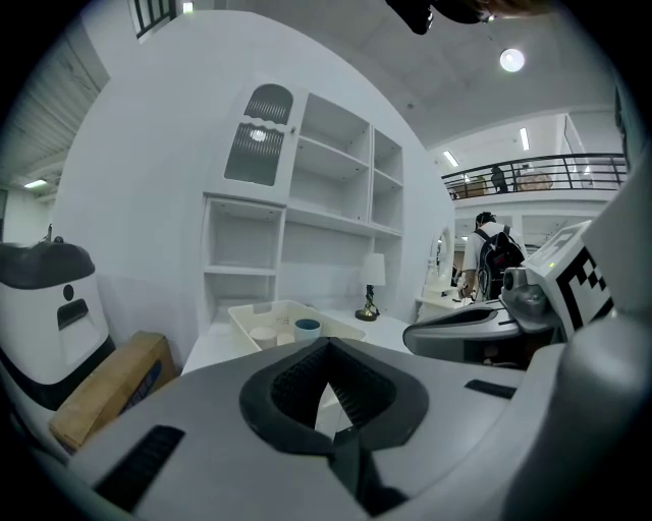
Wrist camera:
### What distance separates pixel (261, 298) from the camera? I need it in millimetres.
Maybe 763 mm.

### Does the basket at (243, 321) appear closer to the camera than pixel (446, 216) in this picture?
Yes

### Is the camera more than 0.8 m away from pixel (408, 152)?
Yes

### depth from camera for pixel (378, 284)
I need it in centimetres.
Looks like 80.1 cm.

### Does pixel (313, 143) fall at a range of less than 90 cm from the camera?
Yes

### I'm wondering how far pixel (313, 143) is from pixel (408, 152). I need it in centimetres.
120.9 cm

